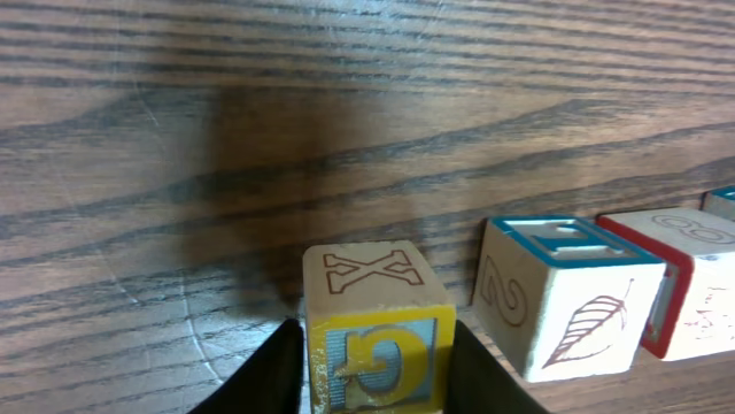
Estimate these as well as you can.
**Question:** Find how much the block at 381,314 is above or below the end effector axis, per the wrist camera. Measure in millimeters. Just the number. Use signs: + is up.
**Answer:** 21

